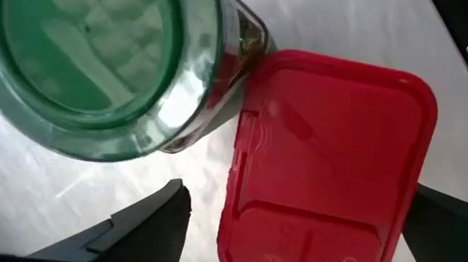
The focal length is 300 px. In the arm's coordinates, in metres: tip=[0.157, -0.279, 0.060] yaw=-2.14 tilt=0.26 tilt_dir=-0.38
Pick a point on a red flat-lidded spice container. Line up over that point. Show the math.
Red flat-lidded spice container: pixel (326, 186)
Where the gripper would land: (292, 195)
Gap right in the picture ~ 0.008 m
Gap up in the picture ~ 0.010 m
Picture right, in the arm's axes = (cos(yaw), sin(yaw)) = (cos(-2.14), sin(-2.14)) = (-0.539, -0.842)
Picture up, in the arm's axes = (-sin(yaw), cos(yaw)) = (0.842, -0.539)
Move = gap right * picture right + gap up * picture up = 0.008 * (-0.539, -0.842) + 0.010 * (0.842, -0.539) = (0.004, -0.012) m
Goal = tip + move = (0.157, -0.279) + (0.004, -0.012) = (0.161, -0.291) m
Length of the move = sqrt(0.004**2 + (-0.012)**2) = 0.013 m
Lined up already (within 0.02 m)? 0.013 < 0.02, so yes
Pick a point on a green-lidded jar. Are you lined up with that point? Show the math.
Green-lidded jar: pixel (95, 57)
Where the gripper would land: (292, 195)
Gap right in the picture ~ -0.035 m
Gap up in the picture ~ 0.039 m
Picture right, in the arm's axes = (cos(yaw), sin(yaw)) = (cos(-2.14), sin(-2.14)) = (-0.539, -0.842)
Picture up, in the arm's axes = (-sin(yaw), cos(yaw)) = (0.842, -0.539)
Move = gap right * picture right + gap up * picture up = -0.035 * (-0.539, -0.842) + 0.039 * (0.842, -0.539) = (0.052, 0.008) m
Goal = tip + move = (0.157, -0.279) + (0.052, 0.008) = (0.209, -0.271) m
Length of the move = sqrt(0.052**2 + 0.008**2) = 0.053 m
Lined up (within 0.02 m)? 0.053 >= 0.02, so no
